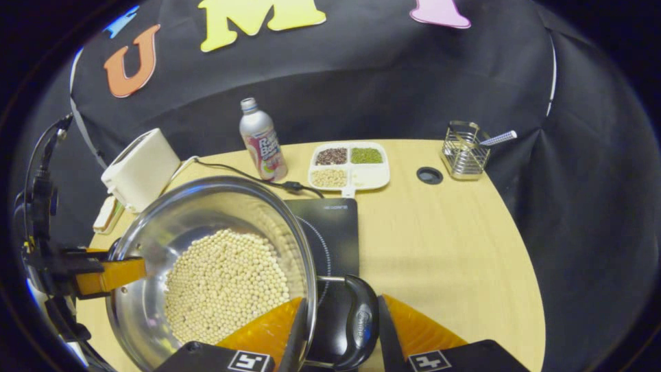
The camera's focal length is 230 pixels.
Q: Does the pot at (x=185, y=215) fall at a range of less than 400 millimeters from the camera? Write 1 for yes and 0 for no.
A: 1
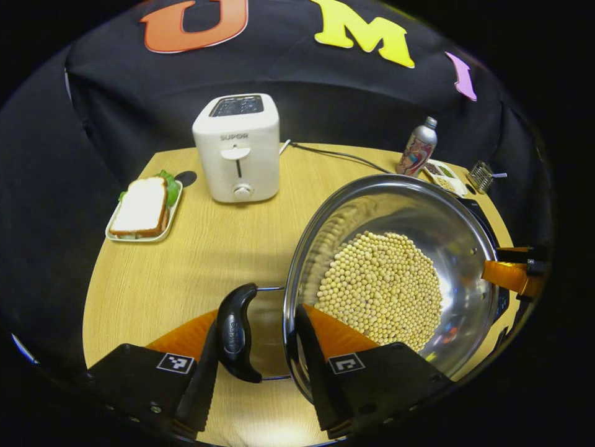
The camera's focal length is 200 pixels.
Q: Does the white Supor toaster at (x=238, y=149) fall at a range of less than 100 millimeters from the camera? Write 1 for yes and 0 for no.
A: 0
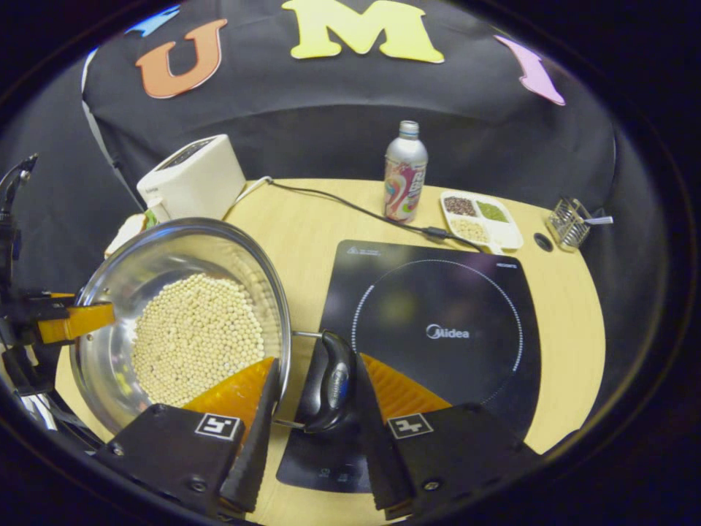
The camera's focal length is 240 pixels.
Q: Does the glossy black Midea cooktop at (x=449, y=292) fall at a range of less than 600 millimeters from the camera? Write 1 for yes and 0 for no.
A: 1
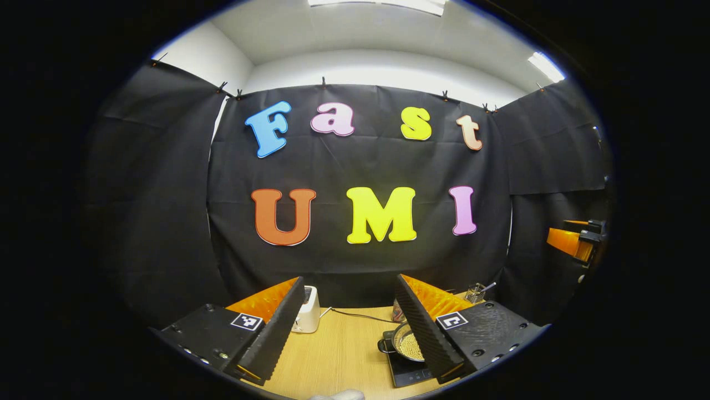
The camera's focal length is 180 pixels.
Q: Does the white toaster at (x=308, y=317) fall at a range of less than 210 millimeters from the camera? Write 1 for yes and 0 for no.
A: 0
